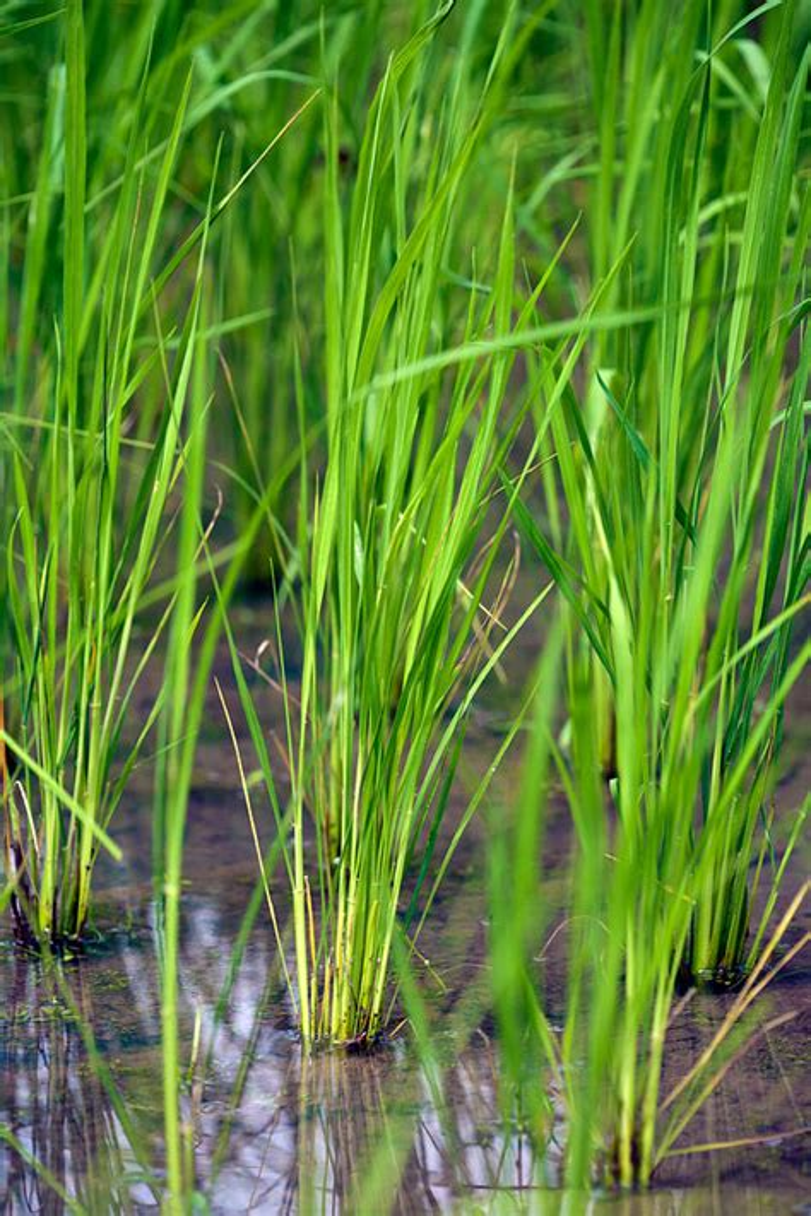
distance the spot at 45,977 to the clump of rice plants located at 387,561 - 28.7cm
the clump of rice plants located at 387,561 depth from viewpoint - 112.5cm
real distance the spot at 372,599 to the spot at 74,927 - 26.3cm
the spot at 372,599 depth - 112.8cm
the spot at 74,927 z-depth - 125.3cm
